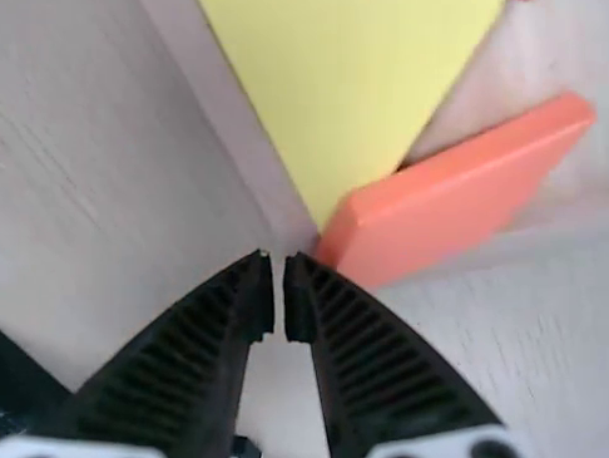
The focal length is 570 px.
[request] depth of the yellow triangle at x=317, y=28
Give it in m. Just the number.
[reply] 0.102
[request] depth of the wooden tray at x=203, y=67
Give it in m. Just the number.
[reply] 0.114
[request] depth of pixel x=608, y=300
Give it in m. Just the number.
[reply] 0.151
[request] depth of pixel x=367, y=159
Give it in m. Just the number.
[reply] 0.121
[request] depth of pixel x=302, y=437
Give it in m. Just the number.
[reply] 0.210
